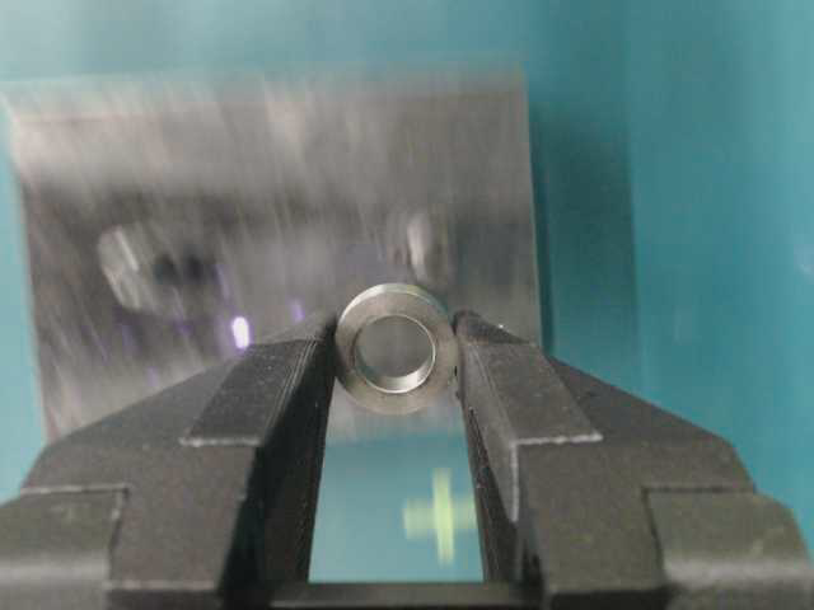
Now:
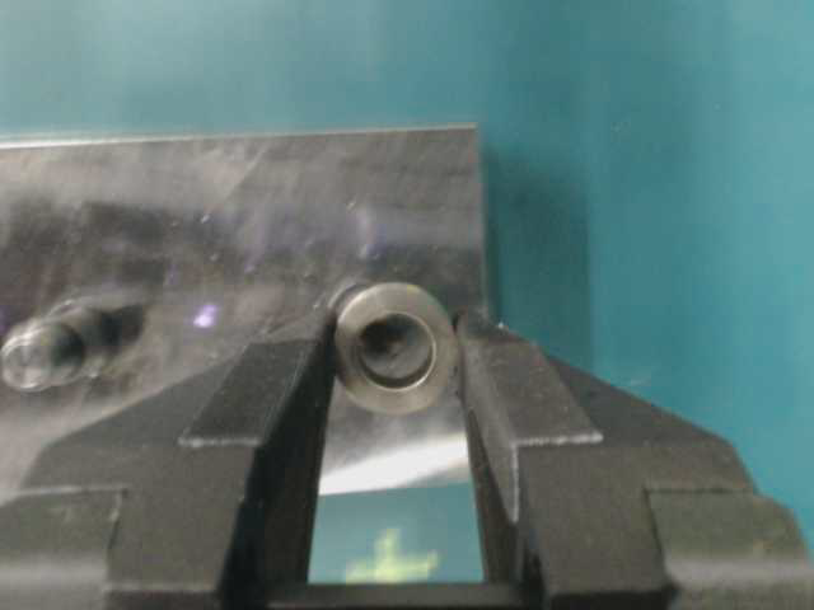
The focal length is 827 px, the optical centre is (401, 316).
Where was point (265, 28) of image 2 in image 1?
[334, 12]
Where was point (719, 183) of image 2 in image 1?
[749, 151]
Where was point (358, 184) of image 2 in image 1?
[417, 143]
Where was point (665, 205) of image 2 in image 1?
[699, 171]
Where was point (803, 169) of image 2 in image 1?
out of view
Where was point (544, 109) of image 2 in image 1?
[586, 83]
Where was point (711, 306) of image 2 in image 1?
[745, 266]
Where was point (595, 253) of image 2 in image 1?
[634, 215]
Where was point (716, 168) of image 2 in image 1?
[746, 137]
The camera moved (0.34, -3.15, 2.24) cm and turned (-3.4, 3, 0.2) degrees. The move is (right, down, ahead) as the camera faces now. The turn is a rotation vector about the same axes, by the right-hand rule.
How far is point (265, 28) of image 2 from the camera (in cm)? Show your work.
In image 1: (334, 12)
Lens distortion: small
With the camera's turn undone = (334, 12) rotated by (3.4, -3, -0.2) degrees = (287, -47)
Shift in y = -47 − 28 = -75 px
Pixels from centre = -47 − 316 = -363 px
Depth = (focal length × move down − pixels from centre × move ahead) / shift = (827 × (-3.15) − (-363) × 2.24) / (-75) = (-2605.05 − (-813.12)) / (-75) = -1791.93 / (-75) = 23.9 cm
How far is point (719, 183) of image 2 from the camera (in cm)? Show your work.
In image 1: (749, 151)
Lens distortion: small
With the camera's turn undone = (749, 151) rotated by (3.4, -3, -0.2) degrees = (703, 102)
Shift in y = 102 − 183 = -81 px
Pixels from centre = 102 − 316 = -214 px
Depth = (focal length × move down − pixels from centre × move ahead) / shift = (827 × (-3.15) − (-214) × 2.24) / (-81) = (-2605.05 − (-479.36)) / (-81) = -2125.69 / (-81) = 26.2 cm
